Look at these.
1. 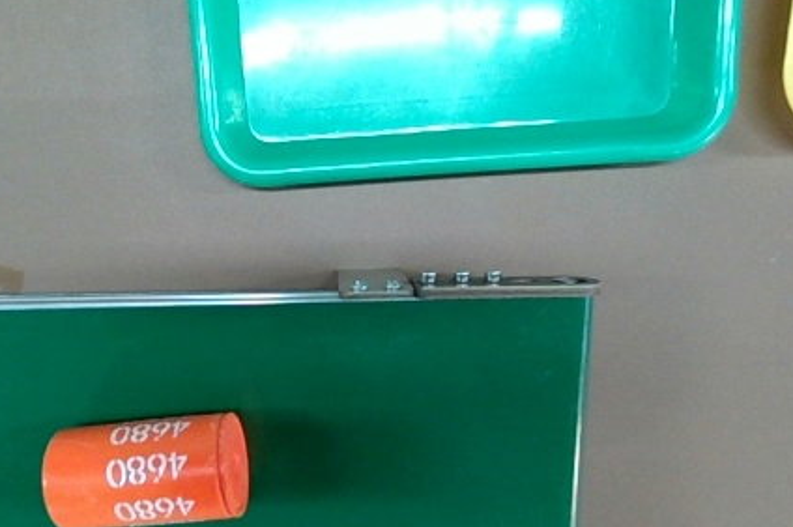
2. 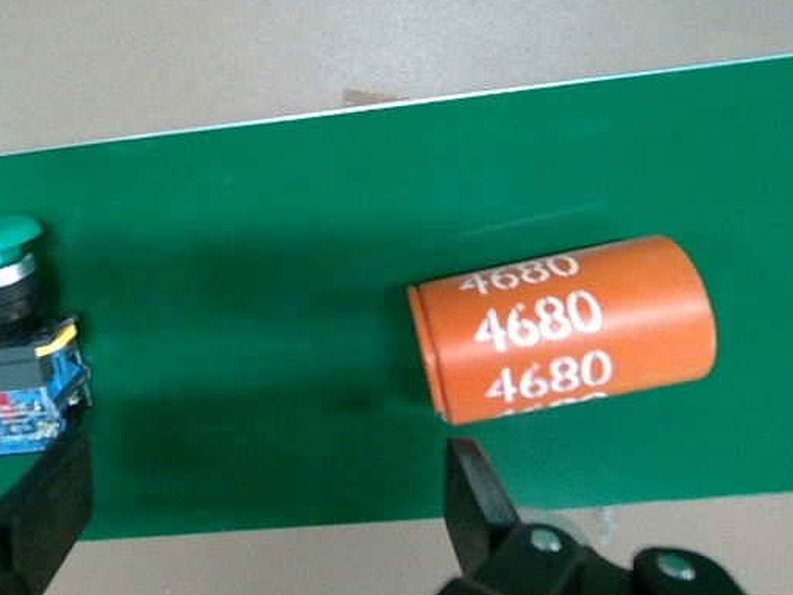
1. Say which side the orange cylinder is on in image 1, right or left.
Left
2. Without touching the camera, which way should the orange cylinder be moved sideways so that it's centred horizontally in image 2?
Left
